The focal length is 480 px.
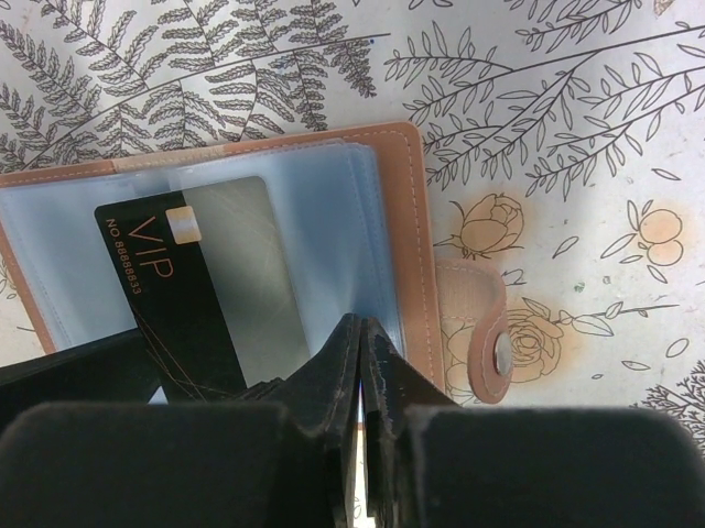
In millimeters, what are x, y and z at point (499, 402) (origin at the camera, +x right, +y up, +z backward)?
(49, -46, -155)

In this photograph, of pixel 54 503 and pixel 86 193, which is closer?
pixel 54 503

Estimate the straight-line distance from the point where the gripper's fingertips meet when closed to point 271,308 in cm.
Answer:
3.0

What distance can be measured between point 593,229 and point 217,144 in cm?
11.4

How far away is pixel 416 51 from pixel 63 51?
0.370ft

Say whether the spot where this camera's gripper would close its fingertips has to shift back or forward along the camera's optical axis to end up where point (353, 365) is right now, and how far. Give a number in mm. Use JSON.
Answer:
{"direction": "back", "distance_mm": 48}

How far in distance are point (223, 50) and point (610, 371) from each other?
15.1 cm

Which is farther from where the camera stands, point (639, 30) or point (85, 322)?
point (85, 322)

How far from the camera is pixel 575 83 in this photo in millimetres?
119

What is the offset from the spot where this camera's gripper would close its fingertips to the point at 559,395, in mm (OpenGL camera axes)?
(63, -22, 0)

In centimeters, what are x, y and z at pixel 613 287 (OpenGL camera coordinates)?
(7.5, -0.7, -13.4)

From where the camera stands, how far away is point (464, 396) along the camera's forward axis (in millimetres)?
158

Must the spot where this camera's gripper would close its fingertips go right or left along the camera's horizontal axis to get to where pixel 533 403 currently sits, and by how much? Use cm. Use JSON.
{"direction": "right", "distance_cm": 5.6}

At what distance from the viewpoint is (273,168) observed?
0.139 m

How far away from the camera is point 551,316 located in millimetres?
141

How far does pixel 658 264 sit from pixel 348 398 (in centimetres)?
9.9

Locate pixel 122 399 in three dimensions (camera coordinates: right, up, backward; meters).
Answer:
(-0.077, -0.046, -0.161)

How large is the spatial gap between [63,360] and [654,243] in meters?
0.175

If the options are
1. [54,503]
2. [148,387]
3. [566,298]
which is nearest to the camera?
[54,503]

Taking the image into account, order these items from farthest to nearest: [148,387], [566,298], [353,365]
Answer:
1. [148,387]
2. [566,298]
3. [353,365]

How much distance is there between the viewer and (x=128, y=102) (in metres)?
0.153

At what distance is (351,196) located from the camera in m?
0.139

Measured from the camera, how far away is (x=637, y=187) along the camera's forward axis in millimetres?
124

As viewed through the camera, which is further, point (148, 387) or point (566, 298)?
point (148, 387)

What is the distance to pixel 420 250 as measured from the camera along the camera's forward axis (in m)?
0.142

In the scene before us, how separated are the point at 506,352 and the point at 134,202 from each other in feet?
0.405

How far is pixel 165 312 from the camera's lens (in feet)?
0.513
